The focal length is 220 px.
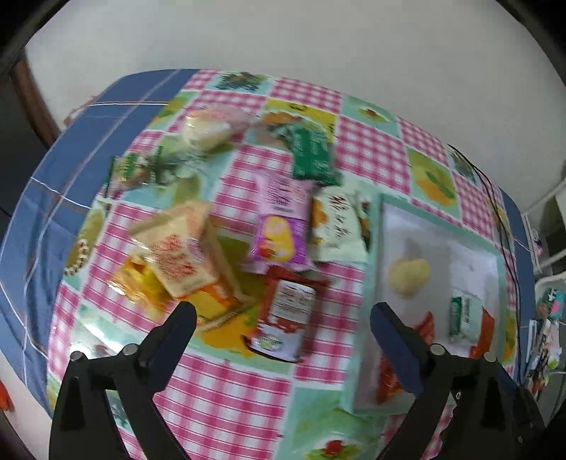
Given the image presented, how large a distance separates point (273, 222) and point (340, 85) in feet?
1.143

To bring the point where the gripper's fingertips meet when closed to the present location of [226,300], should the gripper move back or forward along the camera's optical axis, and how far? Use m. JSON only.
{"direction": "forward", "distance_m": 0.031}

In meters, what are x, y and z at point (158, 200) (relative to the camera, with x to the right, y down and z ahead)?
(-0.141, -0.049, 0.216)

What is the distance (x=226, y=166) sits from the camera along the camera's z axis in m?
0.245

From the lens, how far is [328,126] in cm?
29.0

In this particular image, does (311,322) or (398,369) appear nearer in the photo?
(398,369)

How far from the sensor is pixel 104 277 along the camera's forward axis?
0.175 metres

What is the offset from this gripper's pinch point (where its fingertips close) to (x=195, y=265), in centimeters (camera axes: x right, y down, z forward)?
(-6.1, -1.9, 1.4)

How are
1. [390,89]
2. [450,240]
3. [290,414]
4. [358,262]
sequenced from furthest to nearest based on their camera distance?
[390,89] → [450,240] → [358,262] → [290,414]

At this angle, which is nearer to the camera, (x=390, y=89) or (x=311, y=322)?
(x=311, y=322)

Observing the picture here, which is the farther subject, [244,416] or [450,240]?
[450,240]

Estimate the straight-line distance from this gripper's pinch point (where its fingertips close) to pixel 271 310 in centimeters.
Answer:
4.3

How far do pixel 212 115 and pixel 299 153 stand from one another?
0.364 ft

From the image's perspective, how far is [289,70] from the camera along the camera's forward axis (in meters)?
0.327

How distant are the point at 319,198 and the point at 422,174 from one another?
0.694 feet

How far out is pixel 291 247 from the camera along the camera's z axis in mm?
184

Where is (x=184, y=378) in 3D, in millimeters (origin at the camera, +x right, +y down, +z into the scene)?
(-89, 123, 155)

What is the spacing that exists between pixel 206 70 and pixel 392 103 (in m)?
0.387

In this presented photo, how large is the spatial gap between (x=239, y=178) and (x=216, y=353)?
18.6 centimetres

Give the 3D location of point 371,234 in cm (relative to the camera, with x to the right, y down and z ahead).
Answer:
(9.5, -0.9, 21.7)

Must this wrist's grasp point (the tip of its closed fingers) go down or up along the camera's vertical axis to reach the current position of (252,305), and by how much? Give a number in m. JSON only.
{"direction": "down", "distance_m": 0.022}

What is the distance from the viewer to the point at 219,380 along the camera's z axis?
160 mm

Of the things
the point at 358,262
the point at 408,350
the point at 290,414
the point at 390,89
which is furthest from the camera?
the point at 390,89

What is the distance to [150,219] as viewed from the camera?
5.36 inches

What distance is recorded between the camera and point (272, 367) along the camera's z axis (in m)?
0.172

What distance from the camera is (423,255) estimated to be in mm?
234

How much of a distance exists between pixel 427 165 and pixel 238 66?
0.413 m
